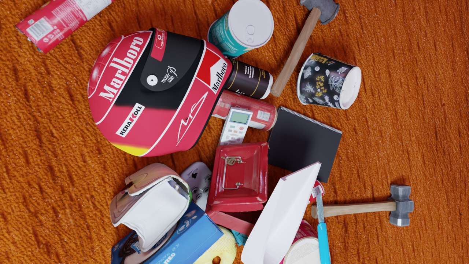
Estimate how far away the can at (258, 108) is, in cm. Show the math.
Edge pixels: (217, 102), (276, 120)
Physical span: about 14.6 cm
Span in pixels = sqrt((276 - 217)^2 + (120 - 102)^2) = 62 px
Focal length: about 340 px
Distance = focal length * physical span / span in pixels = 340 * 14.6 / 62 = 80.1 cm
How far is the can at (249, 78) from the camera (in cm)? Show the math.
Edge pixels: (228, 58), (266, 97)
Physical span: about 12.7 cm
Span in pixels = sqrt((266 - 228)^2 + (97 - 58)^2) = 54 px
Distance = focal length * physical span / span in pixels = 340 * 12.7 / 54 = 80.0 cm
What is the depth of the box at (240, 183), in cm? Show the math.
Edge pixels: (263, 141), (247, 236)
Physical span: about 21.3 cm
Span in pixels = sqrt((263 - 247)^2 + (236 - 141)^2) = 96 px
Distance = focal length * physical span / span in pixels = 340 * 21.3 / 96 = 75.4 cm
